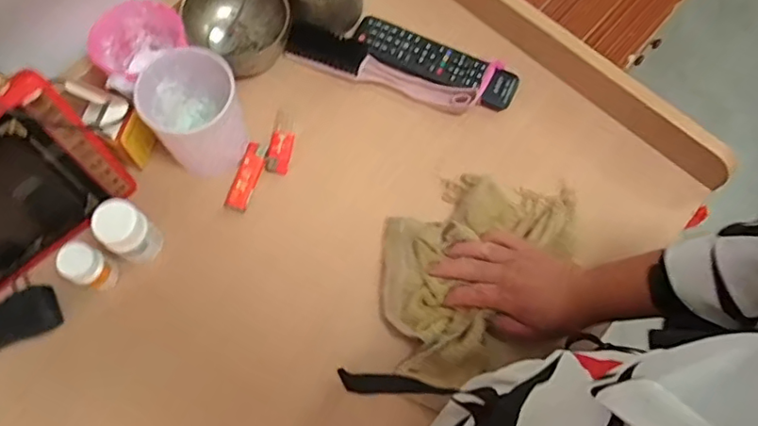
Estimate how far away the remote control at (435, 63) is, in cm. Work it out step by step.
Edge pixels: (356, 29), (514, 96)
True size parallel to the image plane ≈ 19.8 cm
Size in the image = √((514 − 356)² + (96 − 29)²) = 172 px
Focal length ≈ 570 px
Distance = focal length × true size ÷ size in the image = 570 × 19.8 ÷ 172 = 65.6 cm
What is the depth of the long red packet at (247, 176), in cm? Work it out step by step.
Edge pixels: (259, 143), (231, 209)
True size parallel to the image plane ≈ 7.7 cm
Size in the image = √((259 − 231)² + (209 − 143)²) = 72 px
Distance = focal length × true size ÷ size in the image = 570 × 7.7 ÷ 72 = 61.0 cm
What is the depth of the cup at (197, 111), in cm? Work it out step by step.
Edge pixels: (195, 46), (195, 174)
True size parallel to the image plane ≈ 12.9 cm
Size in the image = 174 − 46 = 128 px
Distance = focal length × true size ÷ size in the image = 570 × 12.9 ÷ 128 = 57.4 cm
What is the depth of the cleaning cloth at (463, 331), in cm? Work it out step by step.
Edge pixels: (461, 175), (461, 385)
True size parallel to the image plane ≈ 21.3 cm
Size in the image = 385 − 175 = 210 px
Distance = focal length × true size ÷ size in the image = 570 × 21.3 ÷ 210 = 57.8 cm
